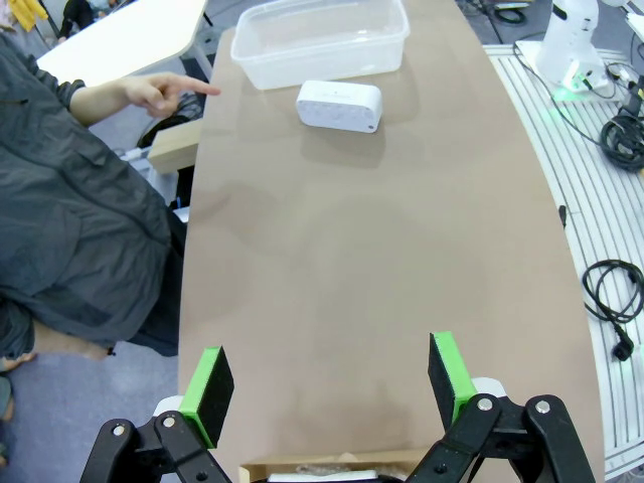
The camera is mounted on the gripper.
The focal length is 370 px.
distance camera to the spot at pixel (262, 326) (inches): 19.7
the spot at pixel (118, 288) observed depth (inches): 21.7
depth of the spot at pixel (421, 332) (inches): 18.1
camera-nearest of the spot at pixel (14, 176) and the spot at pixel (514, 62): spot at pixel (14, 176)
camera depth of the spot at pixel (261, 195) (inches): 23.0
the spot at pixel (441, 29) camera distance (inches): 26.7
